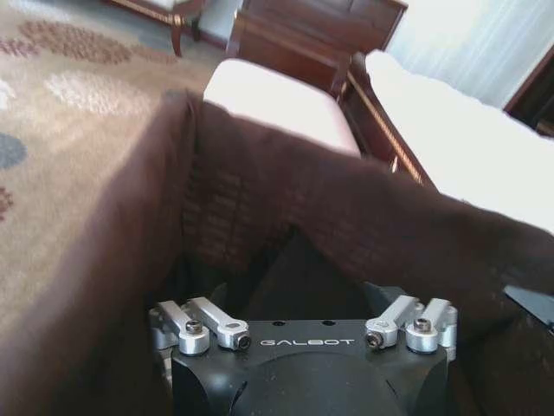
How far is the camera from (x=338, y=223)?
309 mm

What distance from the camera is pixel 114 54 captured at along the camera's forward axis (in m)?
2.055

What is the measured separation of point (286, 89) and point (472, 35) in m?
2.834

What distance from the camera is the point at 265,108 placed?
0.954 m

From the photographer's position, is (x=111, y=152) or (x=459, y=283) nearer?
(x=459, y=283)

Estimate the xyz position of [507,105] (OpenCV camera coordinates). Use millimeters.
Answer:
(2264, -1062, 3348)

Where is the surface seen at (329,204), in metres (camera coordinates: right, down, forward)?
(0.044, -0.007, 0.298)

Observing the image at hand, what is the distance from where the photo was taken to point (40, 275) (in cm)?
81.3

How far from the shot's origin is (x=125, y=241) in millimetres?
140

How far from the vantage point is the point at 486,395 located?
37.7 cm

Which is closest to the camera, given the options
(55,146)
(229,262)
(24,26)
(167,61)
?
(229,262)

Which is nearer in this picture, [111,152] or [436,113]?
[436,113]

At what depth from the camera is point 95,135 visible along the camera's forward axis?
1.353 metres

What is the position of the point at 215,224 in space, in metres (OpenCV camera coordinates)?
(-0.054, 0.010, 0.295)

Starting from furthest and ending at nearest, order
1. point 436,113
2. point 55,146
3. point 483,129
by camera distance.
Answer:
point 55,146, point 483,129, point 436,113

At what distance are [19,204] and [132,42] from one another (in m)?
1.809

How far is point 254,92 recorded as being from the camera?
3.395 ft

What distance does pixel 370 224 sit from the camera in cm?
31.1

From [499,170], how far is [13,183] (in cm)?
123.8

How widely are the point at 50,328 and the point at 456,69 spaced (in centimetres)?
387.2

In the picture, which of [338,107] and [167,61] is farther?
[167,61]

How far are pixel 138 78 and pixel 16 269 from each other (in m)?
1.439

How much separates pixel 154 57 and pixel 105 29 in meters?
0.429
